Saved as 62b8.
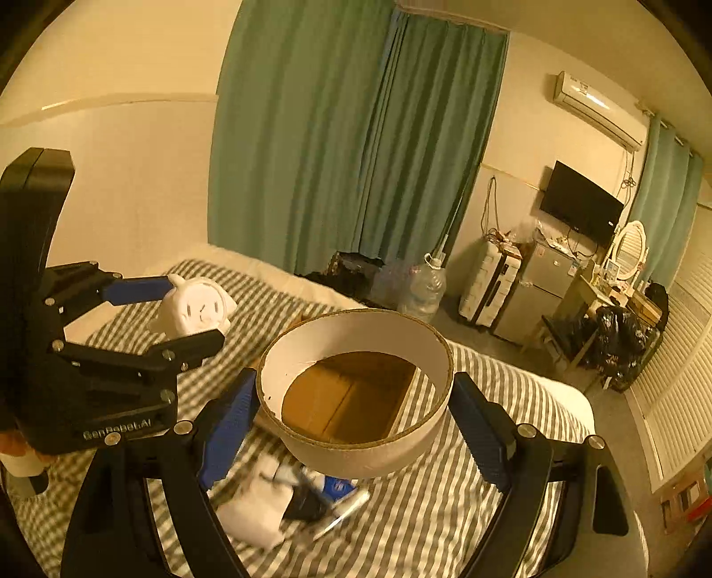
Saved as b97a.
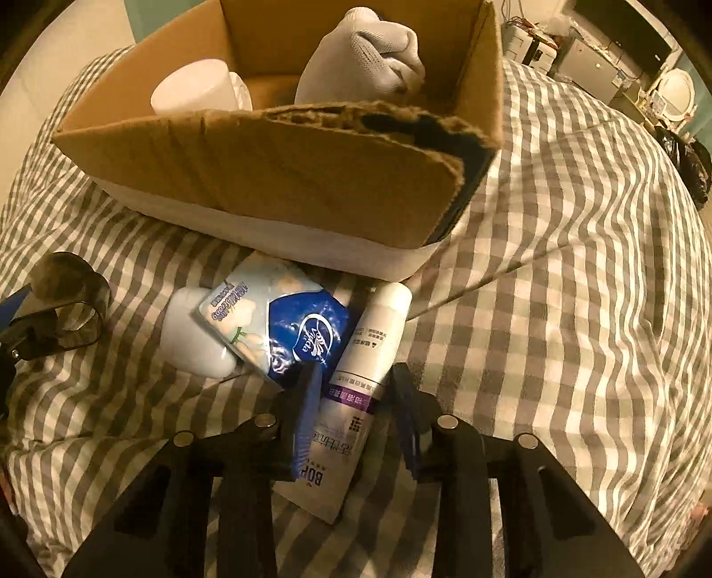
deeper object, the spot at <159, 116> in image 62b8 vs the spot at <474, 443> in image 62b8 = the spot at <159, 116> in image 62b8
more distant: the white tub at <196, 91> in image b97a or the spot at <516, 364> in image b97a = the spot at <516, 364> in image b97a
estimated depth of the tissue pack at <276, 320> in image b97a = 0.12 m
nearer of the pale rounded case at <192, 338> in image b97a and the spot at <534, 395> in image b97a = the spot at <534, 395> in image b97a
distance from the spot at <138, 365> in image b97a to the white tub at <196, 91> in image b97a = 0.15 m
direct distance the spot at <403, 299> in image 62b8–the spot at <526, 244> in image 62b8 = 1.01 m
